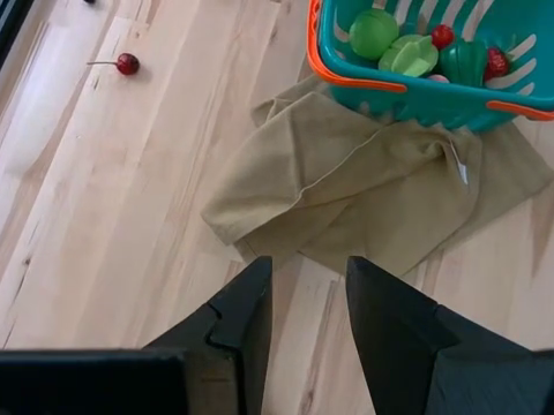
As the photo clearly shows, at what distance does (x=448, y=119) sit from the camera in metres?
0.36

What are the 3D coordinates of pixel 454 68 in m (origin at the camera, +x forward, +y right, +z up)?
(0.373, 0.178, 0.140)

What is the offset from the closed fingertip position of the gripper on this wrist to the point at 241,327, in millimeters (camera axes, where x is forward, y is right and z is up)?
(-45, -18, -1)

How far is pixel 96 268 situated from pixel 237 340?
35.2 cm

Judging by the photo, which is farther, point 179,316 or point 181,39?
point 181,39

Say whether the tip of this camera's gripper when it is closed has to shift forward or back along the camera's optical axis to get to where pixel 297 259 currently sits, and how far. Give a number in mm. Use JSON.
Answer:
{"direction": "forward", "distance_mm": 259}

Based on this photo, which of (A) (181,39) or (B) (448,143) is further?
(A) (181,39)

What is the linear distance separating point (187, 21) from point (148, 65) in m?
0.07

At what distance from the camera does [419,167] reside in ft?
1.24

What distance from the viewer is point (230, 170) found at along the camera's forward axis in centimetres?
34.8

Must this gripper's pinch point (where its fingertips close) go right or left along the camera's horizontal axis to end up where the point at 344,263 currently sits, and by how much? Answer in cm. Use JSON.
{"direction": "right", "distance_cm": 5.5}

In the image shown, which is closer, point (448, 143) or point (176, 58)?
point (448, 143)

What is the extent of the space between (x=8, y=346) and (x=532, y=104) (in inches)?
20.02

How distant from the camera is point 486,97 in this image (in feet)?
0.96

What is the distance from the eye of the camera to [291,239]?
0.37 m

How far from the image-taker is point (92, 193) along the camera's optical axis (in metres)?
0.38

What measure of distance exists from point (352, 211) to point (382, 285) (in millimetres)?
292

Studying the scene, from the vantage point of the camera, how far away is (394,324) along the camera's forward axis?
0.07 metres

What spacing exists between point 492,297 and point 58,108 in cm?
48.8

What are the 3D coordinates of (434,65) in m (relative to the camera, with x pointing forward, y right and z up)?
(0.374, 0.159, 0.144)

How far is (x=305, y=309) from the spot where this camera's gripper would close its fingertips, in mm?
263

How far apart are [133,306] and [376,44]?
355 millimetres

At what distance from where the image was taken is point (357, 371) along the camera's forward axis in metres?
0.35

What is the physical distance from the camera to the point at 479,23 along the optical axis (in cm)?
40.2

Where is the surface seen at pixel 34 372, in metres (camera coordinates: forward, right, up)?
(0.035, -0.023, -0.016)
